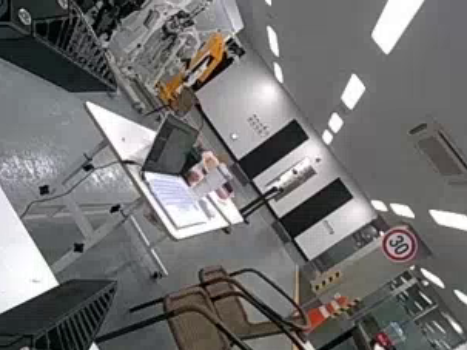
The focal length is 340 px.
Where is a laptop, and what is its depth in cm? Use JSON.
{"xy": [171, 147], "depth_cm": 131.8}
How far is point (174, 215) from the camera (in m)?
1.182
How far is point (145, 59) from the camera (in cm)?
531.3
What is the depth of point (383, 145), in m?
5.745
